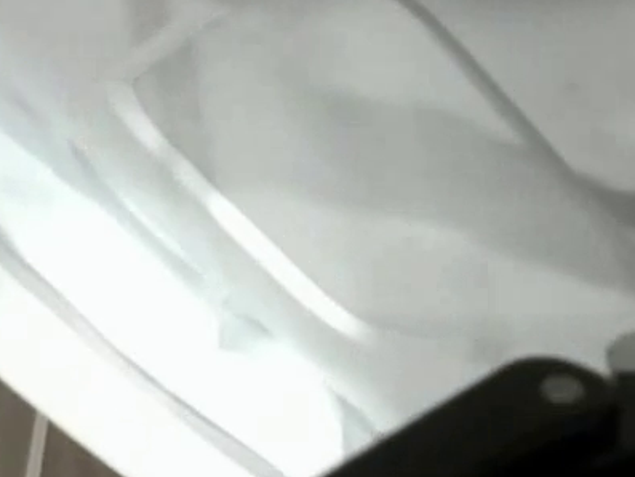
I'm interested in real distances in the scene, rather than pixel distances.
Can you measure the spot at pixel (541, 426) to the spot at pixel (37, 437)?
~50.7 centimeters
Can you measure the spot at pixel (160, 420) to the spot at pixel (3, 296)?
~5.9 centimeters
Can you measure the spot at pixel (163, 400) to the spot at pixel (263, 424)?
~3.4 centimeters
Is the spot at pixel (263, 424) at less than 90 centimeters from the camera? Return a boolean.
true
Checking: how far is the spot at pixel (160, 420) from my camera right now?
About 37.3 centimeters.
